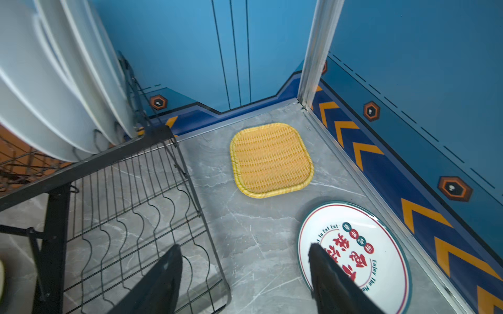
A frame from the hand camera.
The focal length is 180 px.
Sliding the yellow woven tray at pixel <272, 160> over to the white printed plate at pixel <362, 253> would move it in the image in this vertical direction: down.
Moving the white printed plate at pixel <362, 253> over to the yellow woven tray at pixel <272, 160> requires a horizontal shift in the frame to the left.
